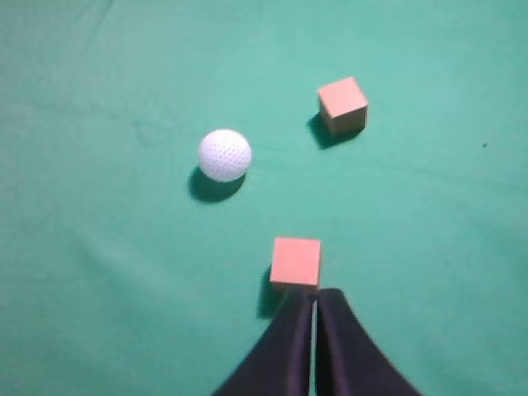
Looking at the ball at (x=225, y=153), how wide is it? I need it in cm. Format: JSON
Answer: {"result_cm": 3.9}
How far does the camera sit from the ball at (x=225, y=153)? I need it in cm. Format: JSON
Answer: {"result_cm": 34.4}
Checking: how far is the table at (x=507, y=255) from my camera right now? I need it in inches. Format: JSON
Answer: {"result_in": 13.3}
